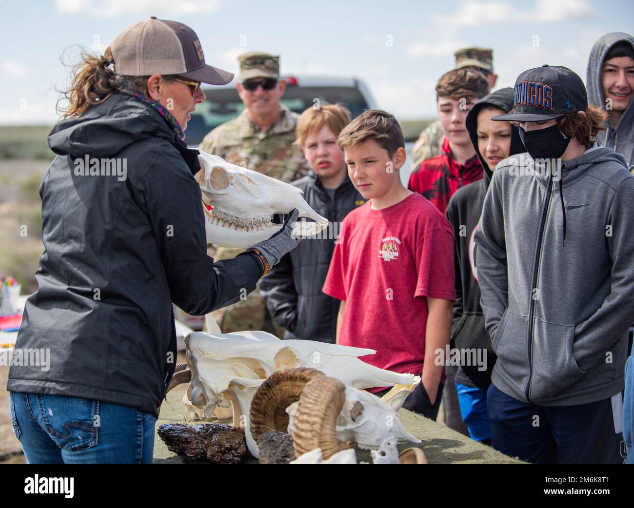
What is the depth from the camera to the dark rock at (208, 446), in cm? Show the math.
Edge pixels: (158, 436), (246, 442)
Real size parallel to the image plane ≈ 34.2 cm
Apparent size = √((246 − 158)² + (442 − 436)²) = 88 px
Focal length ≈ 640 px
Distance = focal length × real size / apparent size = 640 × 34.2 / 88 = 248.7 cm
